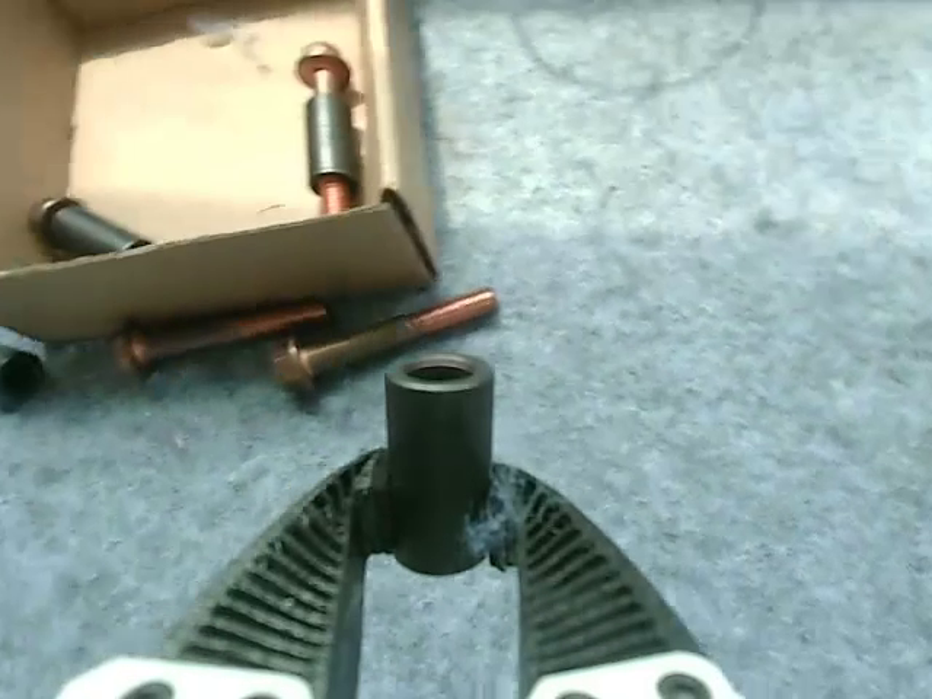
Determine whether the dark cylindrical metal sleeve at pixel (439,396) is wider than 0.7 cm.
Yes
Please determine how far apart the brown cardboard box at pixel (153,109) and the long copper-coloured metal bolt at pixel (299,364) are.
14.0 cm
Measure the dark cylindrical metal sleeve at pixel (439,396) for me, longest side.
3.7 cm
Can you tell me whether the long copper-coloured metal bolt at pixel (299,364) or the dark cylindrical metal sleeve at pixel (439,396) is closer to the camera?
The dark cylindrical metal sleeve
